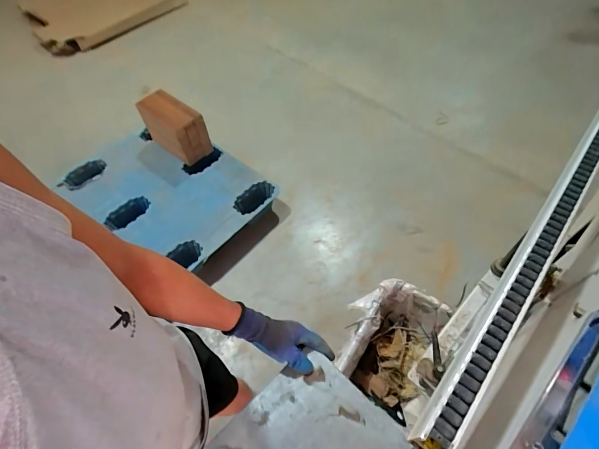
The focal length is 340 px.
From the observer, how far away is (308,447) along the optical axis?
534mm

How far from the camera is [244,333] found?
0.547 meters

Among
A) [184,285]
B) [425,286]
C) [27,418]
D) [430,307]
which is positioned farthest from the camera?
[425,286]

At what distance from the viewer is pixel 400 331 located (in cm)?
126.4

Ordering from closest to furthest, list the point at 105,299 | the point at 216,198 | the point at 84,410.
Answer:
the point at 84,410 < the point at 105,299 < the point at 216,198

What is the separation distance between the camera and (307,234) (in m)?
1.712

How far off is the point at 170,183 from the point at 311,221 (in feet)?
2.559

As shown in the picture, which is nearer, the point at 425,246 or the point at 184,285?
the point at 184,285

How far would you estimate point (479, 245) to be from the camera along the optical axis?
5.384ft

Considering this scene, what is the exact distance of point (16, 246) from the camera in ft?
0.716

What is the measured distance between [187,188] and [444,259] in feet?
4.453

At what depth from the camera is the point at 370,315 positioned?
117.4cm

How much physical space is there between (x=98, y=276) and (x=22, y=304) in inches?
3.11

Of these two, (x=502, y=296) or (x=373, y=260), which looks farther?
(x=373, y=260)

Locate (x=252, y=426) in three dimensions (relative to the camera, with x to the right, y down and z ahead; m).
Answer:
(-0.077, 0.329, 0.547)

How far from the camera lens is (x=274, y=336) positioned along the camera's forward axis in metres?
0.571

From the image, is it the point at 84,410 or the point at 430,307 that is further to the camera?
the point at 430,307

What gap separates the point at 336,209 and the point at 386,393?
36.48 inches

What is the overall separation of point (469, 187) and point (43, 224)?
187.2cm

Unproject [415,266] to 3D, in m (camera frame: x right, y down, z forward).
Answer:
(0.562, 0.202, 1.628)

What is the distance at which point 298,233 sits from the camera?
5.627ft

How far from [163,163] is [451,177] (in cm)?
152.7

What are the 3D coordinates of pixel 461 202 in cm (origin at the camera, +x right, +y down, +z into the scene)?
(85.2, -11.8, 177.0)
